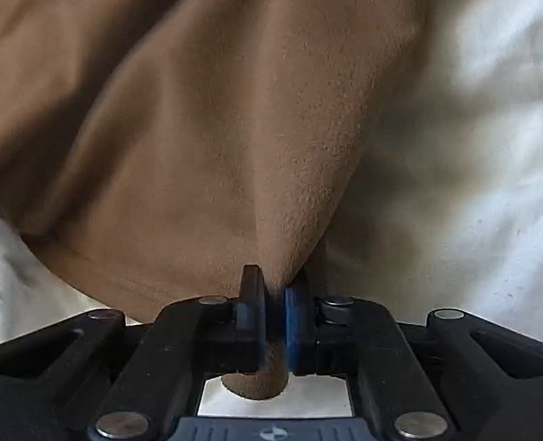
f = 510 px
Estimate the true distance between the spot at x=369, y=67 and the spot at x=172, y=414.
101 millimetres.

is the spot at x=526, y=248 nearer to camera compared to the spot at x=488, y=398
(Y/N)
N.

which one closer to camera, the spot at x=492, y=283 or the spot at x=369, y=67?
The spot at x=369, y=67.

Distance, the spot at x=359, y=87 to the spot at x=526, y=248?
83 millimetres.

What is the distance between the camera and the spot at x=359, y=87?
127 millimetres.

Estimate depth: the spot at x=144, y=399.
65 millimetres.

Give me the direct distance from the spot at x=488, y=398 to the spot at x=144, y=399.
48 millimetres.

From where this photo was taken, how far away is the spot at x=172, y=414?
64 millimetres.

